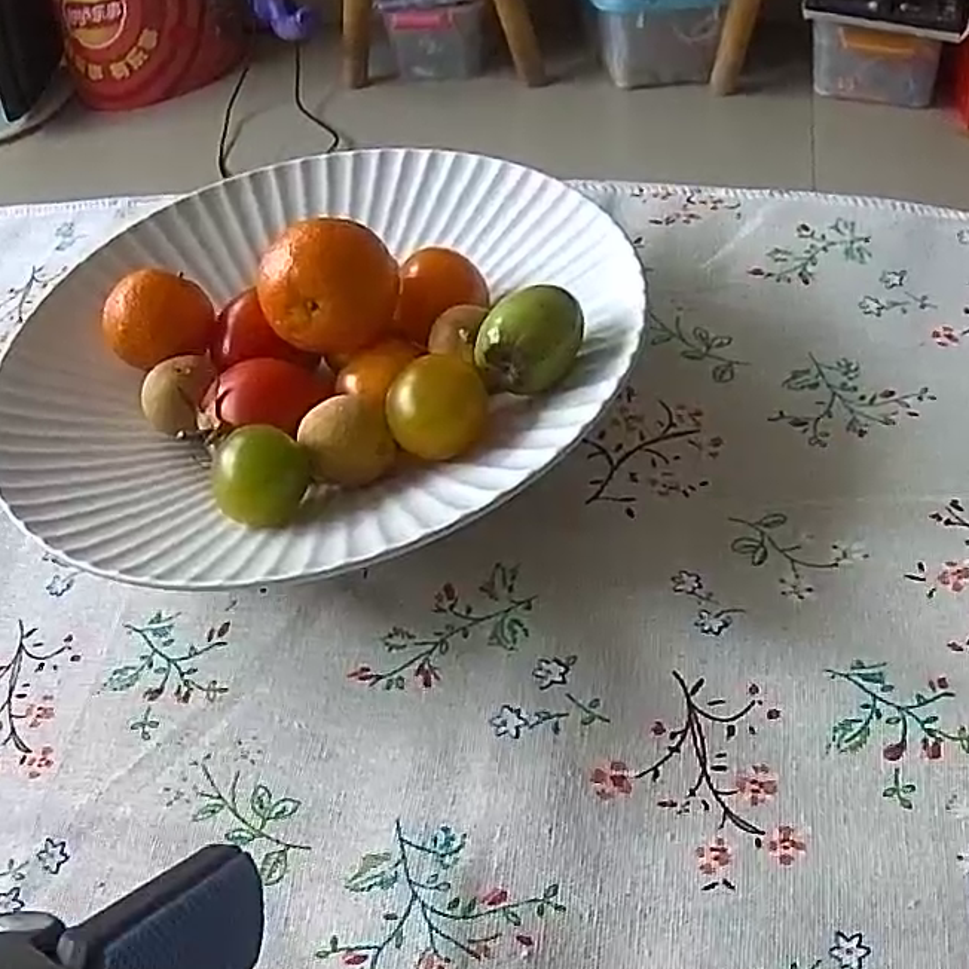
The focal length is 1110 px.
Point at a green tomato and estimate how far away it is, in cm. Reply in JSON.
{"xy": [259, 467], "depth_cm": 27.8}
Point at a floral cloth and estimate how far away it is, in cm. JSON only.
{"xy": [944, 534], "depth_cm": 31.5}
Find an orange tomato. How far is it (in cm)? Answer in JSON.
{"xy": [326, 286], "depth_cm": 29.8}
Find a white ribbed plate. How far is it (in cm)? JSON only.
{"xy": [110, 494], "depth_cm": 29.4}
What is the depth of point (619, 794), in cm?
26.3
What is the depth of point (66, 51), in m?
1.21
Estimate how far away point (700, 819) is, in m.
0.26
